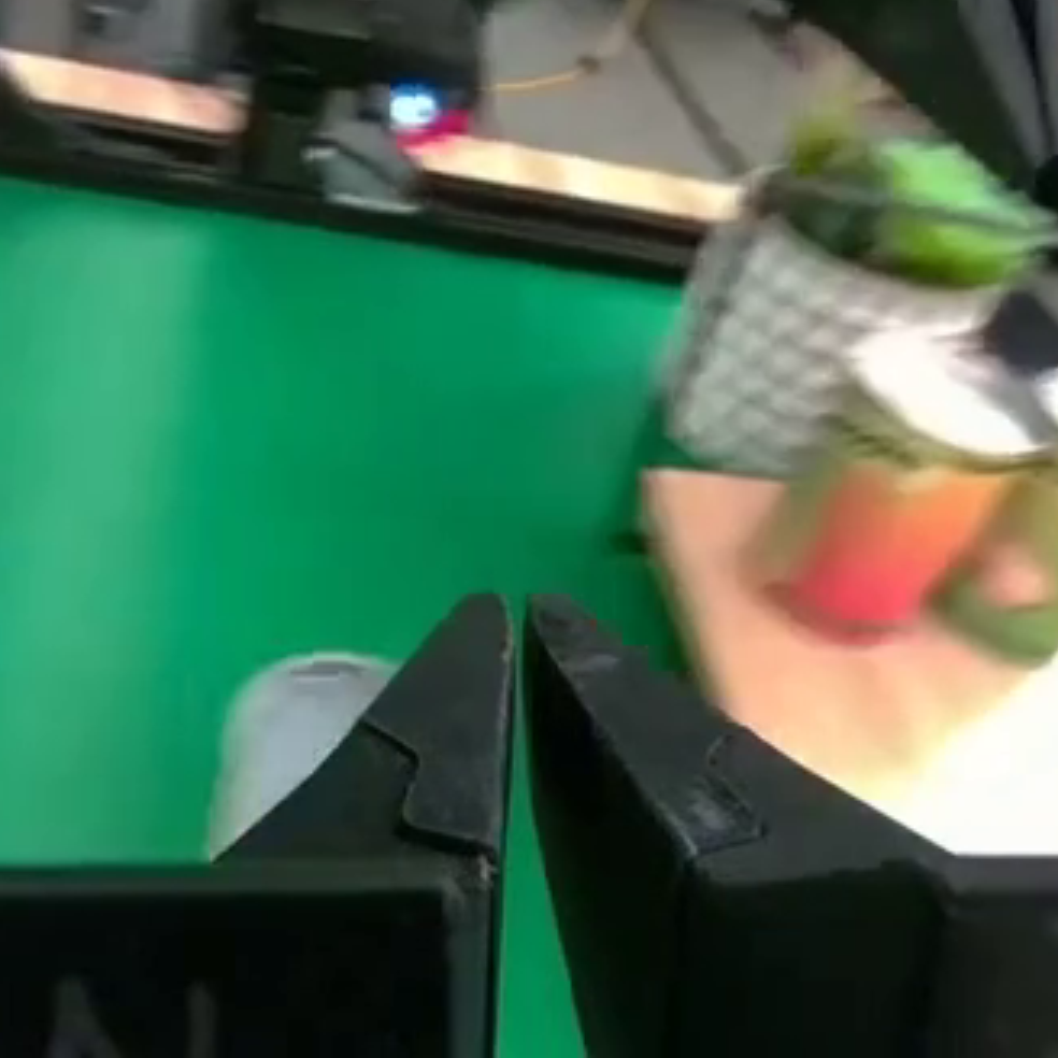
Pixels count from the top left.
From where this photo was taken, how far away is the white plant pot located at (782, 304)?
Maybe 47.1 centimeters.
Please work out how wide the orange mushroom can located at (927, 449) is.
Just about 6.0 centimeters.
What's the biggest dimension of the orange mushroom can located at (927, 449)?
Looks like 11.0 centimeters.
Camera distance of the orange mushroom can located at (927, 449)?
33.9 centimeters, roughly.
